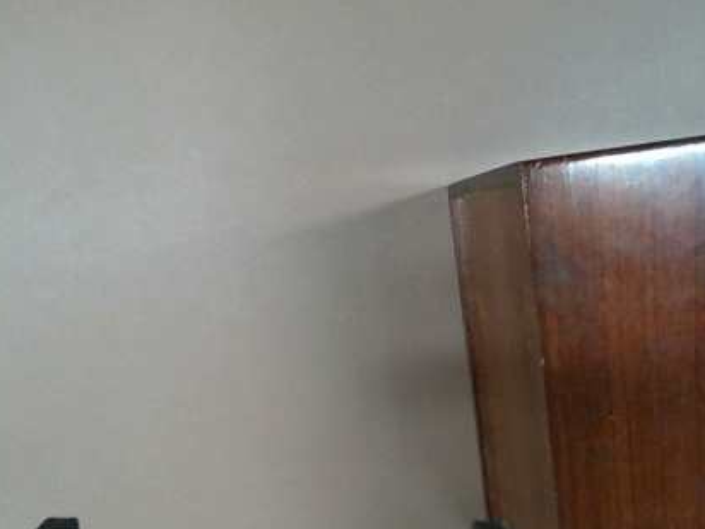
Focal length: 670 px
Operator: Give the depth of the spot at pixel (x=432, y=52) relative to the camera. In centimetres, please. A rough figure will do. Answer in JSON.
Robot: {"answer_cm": 58}
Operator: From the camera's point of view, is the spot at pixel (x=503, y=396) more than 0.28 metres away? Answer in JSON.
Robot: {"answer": true}
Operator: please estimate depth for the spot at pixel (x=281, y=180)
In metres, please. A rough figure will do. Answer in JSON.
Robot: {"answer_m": 0.58}
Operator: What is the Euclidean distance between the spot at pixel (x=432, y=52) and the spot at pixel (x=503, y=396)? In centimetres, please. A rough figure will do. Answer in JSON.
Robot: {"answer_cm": 30}
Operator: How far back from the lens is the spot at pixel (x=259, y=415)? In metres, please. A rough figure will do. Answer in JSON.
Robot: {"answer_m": 0.59}
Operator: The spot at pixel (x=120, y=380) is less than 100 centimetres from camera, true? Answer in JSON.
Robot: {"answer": true}
